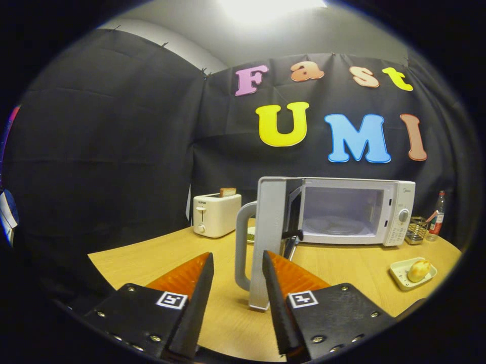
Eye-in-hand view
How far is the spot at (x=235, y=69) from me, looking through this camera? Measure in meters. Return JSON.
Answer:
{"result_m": 1.041}
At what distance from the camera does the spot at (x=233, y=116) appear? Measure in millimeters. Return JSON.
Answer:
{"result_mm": 992}
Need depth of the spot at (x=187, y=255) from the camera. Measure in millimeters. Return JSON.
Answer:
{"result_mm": 409}
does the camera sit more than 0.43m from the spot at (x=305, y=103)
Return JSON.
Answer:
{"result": true}
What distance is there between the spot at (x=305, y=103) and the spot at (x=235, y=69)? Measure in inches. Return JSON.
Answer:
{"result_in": 27.9}
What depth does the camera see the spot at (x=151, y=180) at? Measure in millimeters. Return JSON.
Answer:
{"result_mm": 815}
